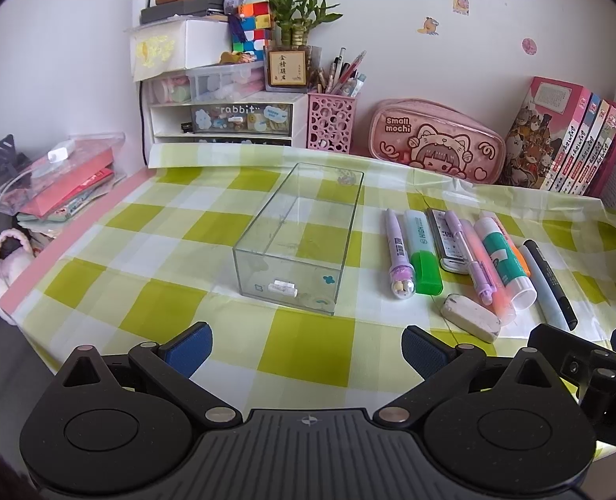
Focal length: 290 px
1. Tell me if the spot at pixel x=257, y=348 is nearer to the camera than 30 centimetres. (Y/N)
Y.
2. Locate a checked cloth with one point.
x=310, y=348
